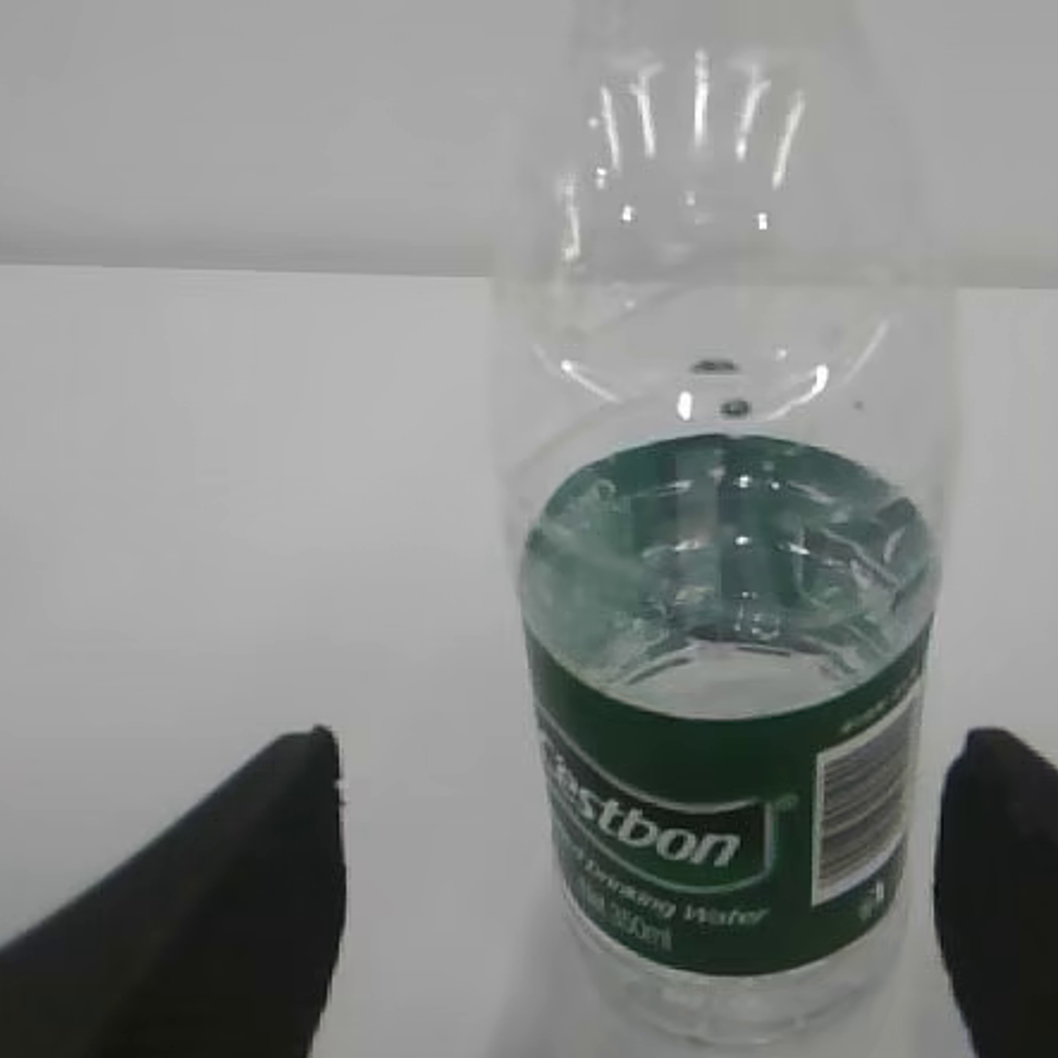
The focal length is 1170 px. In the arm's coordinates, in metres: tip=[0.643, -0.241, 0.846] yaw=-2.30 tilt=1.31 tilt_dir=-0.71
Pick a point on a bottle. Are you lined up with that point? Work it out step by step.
Bottle: pixel (722, 715)
Where the gripper would land if lowered straight down: below the image
Error right in the image ≈ 0.011 m
Error up in the image ≈ 0.016 m
Image right, in the arm's axes = (cos(yaw), sin(yaw)) = (cos(-2.30), sin(-2.30)) = (-0.666, -0.746)
Image up, in the arm's axes = (-sin(yaw), cos(yaw)) = (0.746, -0.666)
Move = error right × image right + error up × image up = 0.011 × (-0.666, -0.746) + 0.016 × (0.746, -0.666) = (0.005, -0.019) m
New position = tip + move = (0.643, -0.241) + (0.005, -0.019) = (0.648, -0.260) m
Length of the move = √(0.005² + (-0.019)²) = 0.01965 m
Lined up (within 0.02 m)? 0.01965 < 0.02, so yes
